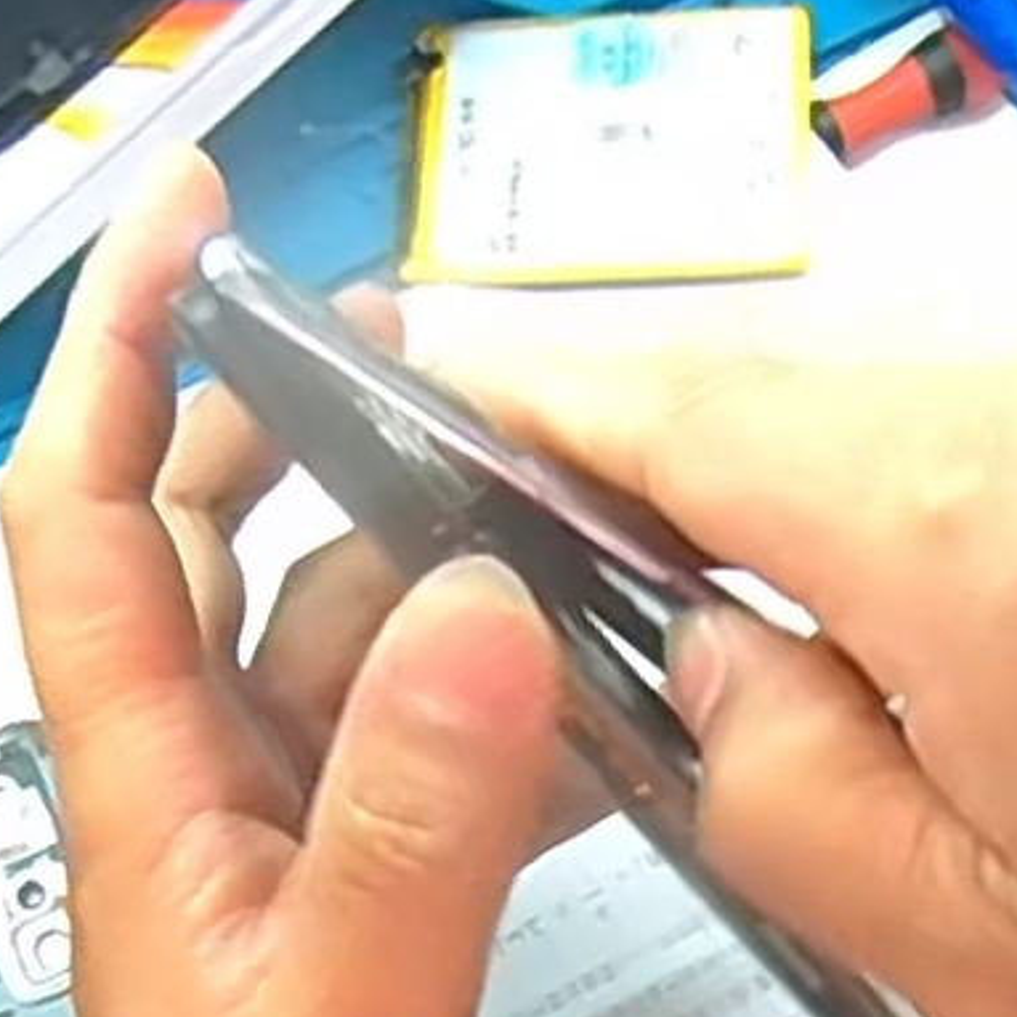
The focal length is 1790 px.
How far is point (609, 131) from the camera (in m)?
0.358
